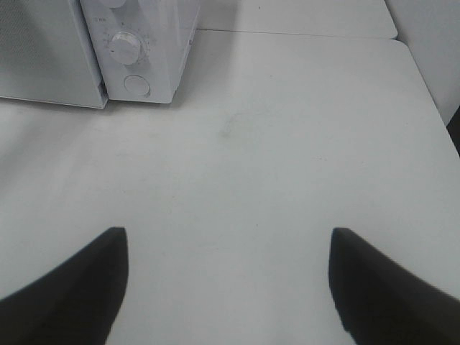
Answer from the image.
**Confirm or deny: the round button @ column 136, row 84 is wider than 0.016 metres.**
Yes.

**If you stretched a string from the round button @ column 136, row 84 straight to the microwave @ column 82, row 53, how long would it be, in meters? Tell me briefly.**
0.078 metres

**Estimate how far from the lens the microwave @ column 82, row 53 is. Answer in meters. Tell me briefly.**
About 0.475 metres.

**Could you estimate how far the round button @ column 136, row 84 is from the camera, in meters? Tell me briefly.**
About 0.502 metres.

